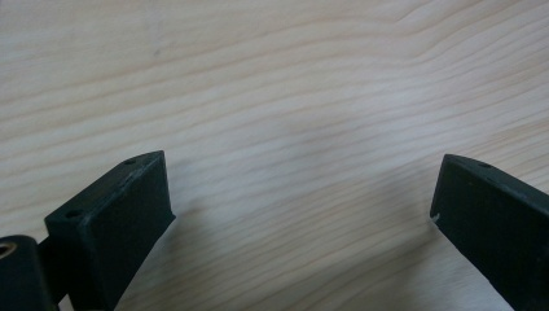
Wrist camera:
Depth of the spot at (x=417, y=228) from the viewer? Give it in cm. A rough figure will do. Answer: Roughly 10 cm.
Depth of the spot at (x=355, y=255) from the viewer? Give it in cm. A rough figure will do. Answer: Roughly 10 cm.
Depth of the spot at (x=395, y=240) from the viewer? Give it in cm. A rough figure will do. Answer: Roughly 10 cm.
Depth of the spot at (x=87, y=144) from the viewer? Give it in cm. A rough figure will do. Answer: Roughly 12 cm.
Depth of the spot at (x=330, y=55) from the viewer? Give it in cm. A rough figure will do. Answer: Roughly 14 cm.
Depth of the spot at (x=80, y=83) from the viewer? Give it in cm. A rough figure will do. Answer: Roughly 13 cm.
